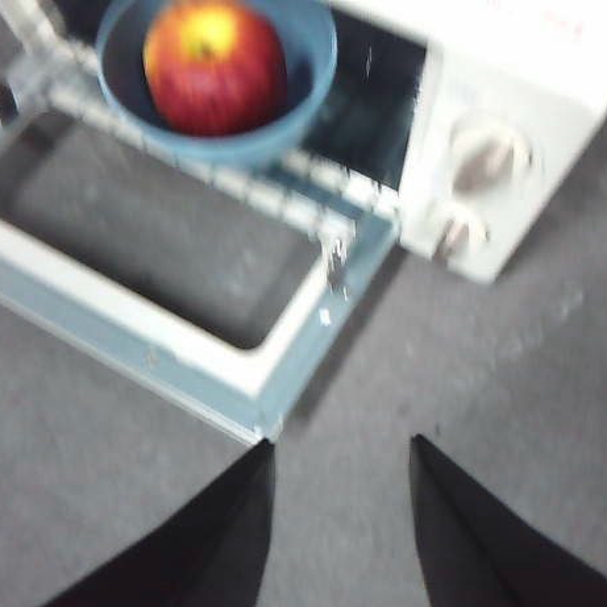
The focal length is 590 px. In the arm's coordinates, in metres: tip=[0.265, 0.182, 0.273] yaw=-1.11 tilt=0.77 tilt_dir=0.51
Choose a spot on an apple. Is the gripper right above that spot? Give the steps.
Apple: pixel (212, 67)
Spot straight below the gripper: (357, 527)
Error right in the image ≈ -0.069 m
Error up in the image ≈ 0.206 m
Image right, in the arm's axes = (cos(yaw), sin(yaw)) = (cos(-1.11), sin(-1.11)) = (0.445, -0.896)
Image up, in the arm's axes = (-sin(yaw), cos(yaw)) = (0.896, 0.445)
Move = error right × image right + error up × image up = -0.069 × (0.445, -0.896) + 0.206 × (0.896, 0.445) = (0.154, 0.153) m
New position = tip + move = (0.265, 0.182) + (0.154, 0.153) = (0.419, 0.335) m
Distance to move = √(0.154² + 0.153²) = 0.217 m
Lined up (within 0.02 m)? 0.217 ≥ 0.02, so no
